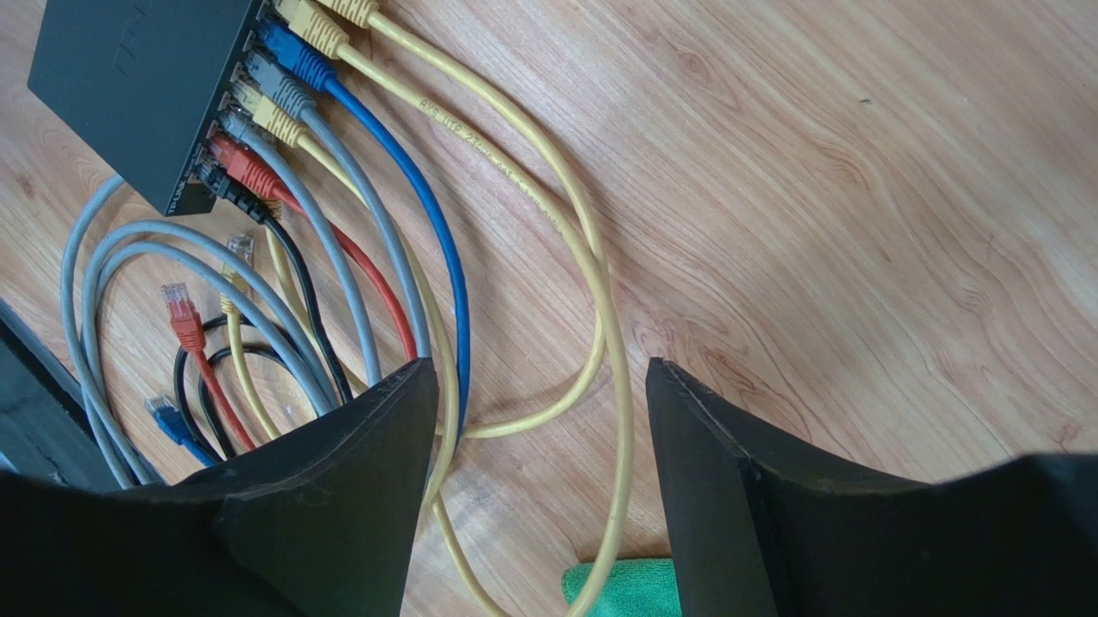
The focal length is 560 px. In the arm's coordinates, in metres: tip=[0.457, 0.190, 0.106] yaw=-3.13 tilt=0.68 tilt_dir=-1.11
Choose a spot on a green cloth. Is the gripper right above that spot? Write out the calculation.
Green cloth: pixel (642, 588)
Spot straight below the gripper: (606, 299)
Error right in the picture: about 0.019 m
Error up in the picture: about -0.134 m
Picture right, in the arm's axes = (cos(yaw), sin(yaw)) = (cos(-3.13), sin(-3.13)) = (-1.000, -0.012)
Picture up, in the arm's axes = (-sin(yaw), cos(yaw)) = (0.012, -1.000)
Move = error right * picture right + error up * picture up = 0.019 * (-1.000, -0.012) + (-0.134) * (0.012, -1.000) = (-0.021, 0.134) m
Goal = tip + move = (0.457, 0.190) + (-0.021, 0.134) = (0.436, 0.324) m
Length of the move = sqrt((-0.021)^2 + 0.134^2) = 0.136 m
Lined up (within 0.02 m)? 0.136 >= 0.02, so no
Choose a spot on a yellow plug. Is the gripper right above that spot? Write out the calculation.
Yellow plug: pixel (272, 118)
Spot straight below the gripper: (606, 299)
Error right in the picture: about -0.146 m
Error up in the picture: about 0.071 m
Picture right, in the arm's axes = (cos(yaw), sin(yaw)) = (cos(-3.13), sin(-3.13)) = (-1.000, -0.012)
Picture up, in the arm's axes = (-sin(yaw), cos(yaw)) = (0.012, -1.000)
Move = error right * picture right + error up * picture up = -0.146 * (-1.000, -0.012) + 0.071 * (0.012, -1.000) = (0.147, -0.069) m
Goal = tip + move = (0.457, 0.190) + (0.147, -0.069) = (0.604, 0.121) m
Length of the move = sqrt(0.147^2 + (-0.069)^2) = 0.162 m
Lined up (within 0.02 m)? 0.162 >= 0.02, so no
